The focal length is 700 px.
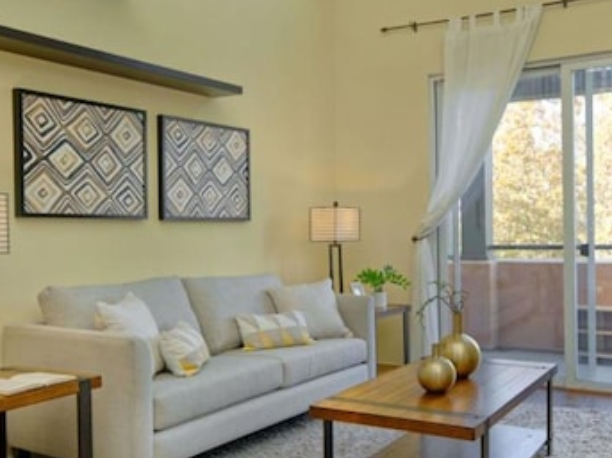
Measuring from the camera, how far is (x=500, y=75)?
5.18 meters

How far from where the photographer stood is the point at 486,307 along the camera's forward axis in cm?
540

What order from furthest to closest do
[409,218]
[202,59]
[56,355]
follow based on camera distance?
1. [409,218]
2. [202,59]
3. [56,355]

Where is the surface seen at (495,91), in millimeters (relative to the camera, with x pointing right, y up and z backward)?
(1415, 1020, -5205)

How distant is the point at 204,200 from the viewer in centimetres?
465

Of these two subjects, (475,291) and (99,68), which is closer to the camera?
(99,68)

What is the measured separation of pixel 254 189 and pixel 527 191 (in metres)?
2.03

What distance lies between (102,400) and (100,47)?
2040 mm

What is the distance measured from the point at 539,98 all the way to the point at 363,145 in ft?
4.92

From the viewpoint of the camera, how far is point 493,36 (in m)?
5.25

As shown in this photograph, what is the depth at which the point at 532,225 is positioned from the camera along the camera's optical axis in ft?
16.9

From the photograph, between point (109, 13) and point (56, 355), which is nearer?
point (56, 355)

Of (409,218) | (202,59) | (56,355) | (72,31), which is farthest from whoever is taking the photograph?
(409,218)

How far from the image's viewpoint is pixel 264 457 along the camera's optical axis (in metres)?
3.53

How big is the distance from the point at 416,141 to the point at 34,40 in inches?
123

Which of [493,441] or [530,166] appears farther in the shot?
[530,166]

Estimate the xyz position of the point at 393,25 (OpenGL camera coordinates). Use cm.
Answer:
(72, 165, -579)

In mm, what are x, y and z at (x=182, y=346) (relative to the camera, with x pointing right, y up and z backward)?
(-602, -583, -3444)

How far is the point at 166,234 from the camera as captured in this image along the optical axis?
14.4ft

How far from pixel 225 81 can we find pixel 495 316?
268 centimetres

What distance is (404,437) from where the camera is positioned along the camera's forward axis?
359 centimetres

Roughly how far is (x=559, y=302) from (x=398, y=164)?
1.71 m

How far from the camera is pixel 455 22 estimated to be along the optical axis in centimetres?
543
